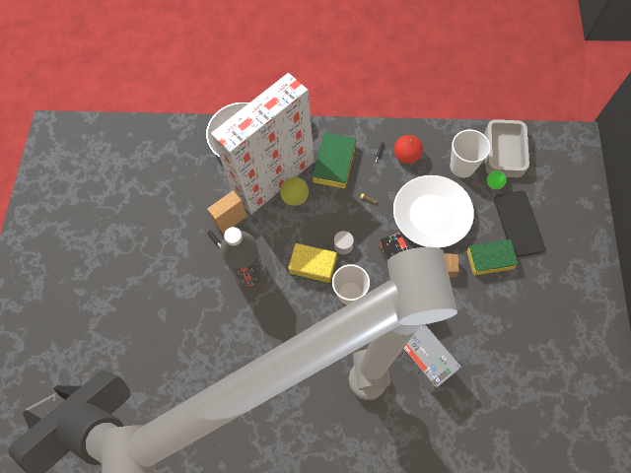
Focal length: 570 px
**Question:** Say whether the point at (472, 33) sits closer to the lens than the point at (420, 222) does.
**Answer:** no

**Question:** Checking: how far is the bottle at (243, 257) from my camera right now? Answer in a sentence.
**Answer:** Its depth is about 103.9cm.

**Question:** Does the sponge at (492, 257) or the point at (258, 62) sit farther from the camera? Answer in a sentence.
**Answer:** The point at (258, 62) lies farther out.

**Question:** How far do you reckon the cylinder at (343, 242) is from the sponge at (492, 257)? Tell me briefly.
**Answer:** Somewhere around 30.2cm.

**Question:** distance between the point at (173, 430) and the bottle at (243, 257)? Tell me briefly.
**Answer:** Estimated: 47.1cm.

**Question:** From where the camera is, is the point at (198, 301) the more distant one compared to the point at (173, 430)?
**Answer:** yes

**Question:** does the camera sit more than 150cm from the cylinder at (343, 242)
**Answer:** no

**Question:** What is the distance between the point at (420, 222) and the point at (472, 33), measured point to point? Tell me briefly.
**Answer:** Somewhere around 127.8cm.

